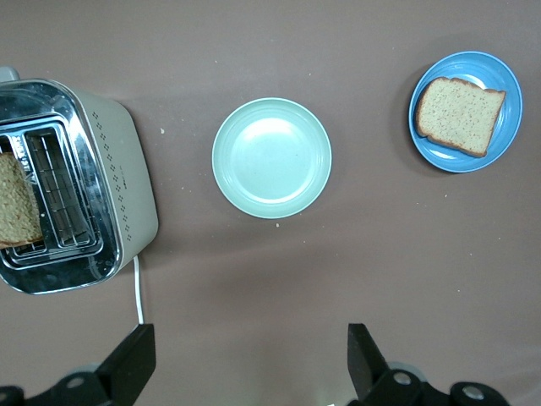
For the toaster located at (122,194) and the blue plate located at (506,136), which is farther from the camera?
The blue plate.

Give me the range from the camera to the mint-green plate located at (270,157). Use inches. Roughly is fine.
22 inches.

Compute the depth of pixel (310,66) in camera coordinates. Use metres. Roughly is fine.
0.55 metres.

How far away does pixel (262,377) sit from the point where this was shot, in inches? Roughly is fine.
25 inches.

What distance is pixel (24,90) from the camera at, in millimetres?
357 millimetres.

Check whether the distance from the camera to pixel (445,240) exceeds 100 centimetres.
Nope.

